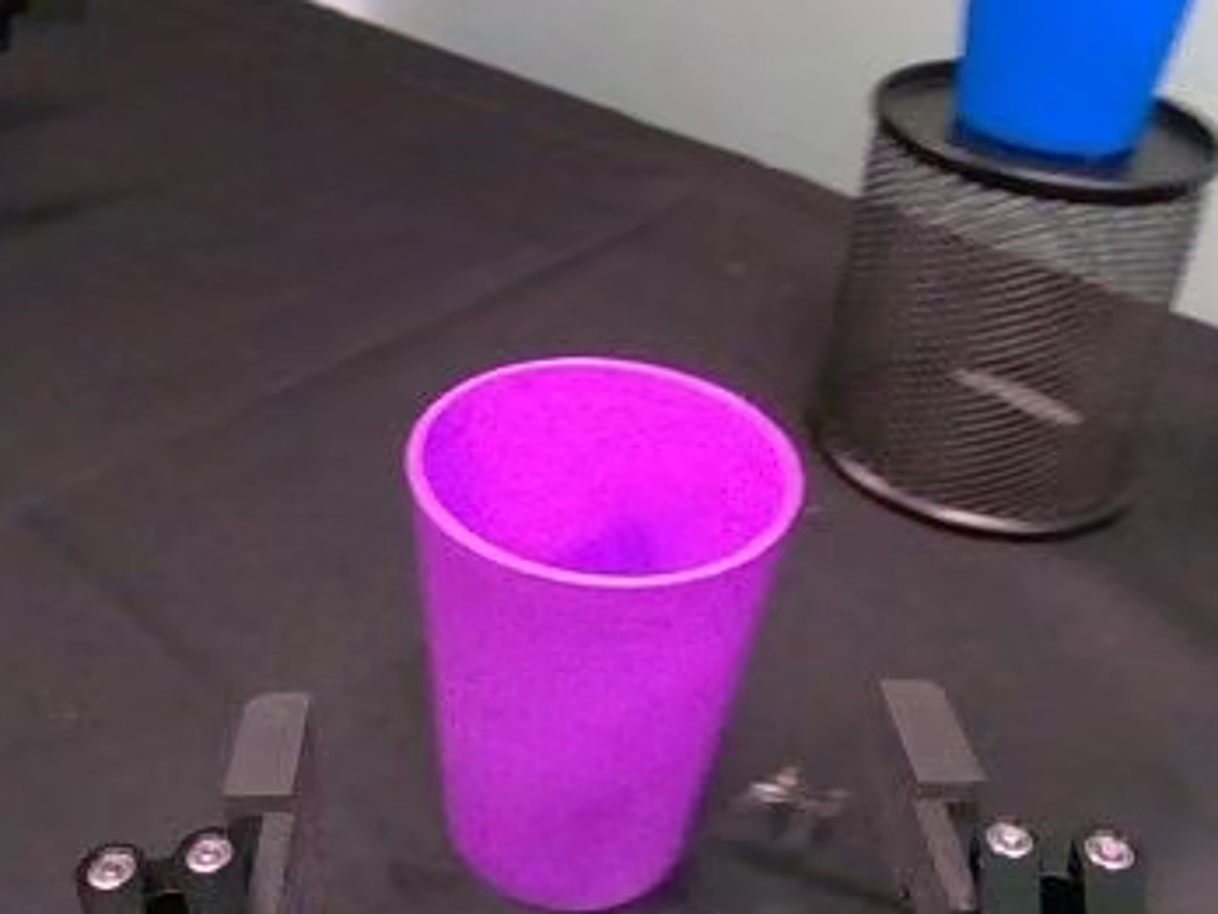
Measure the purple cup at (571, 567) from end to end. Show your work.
Physical span ≈ 9.5 cm
Endpoints: (471, 868), (639, 367)
Apparent span = √((639 − 471)² + (868 − 367)²) = 528 px
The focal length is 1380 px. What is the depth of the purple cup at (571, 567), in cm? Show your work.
Depth = focal length × physical span / apparent span = 1380 × 9.5 / 528 = 24.8 cm
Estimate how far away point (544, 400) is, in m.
0.253
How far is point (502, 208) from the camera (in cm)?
51.1
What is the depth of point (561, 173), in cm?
53.9
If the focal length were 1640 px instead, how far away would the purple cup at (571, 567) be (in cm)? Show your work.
Depth = focal length × physical span / apparent span = 1640 × 9.5 / 528 = 29.5 cm
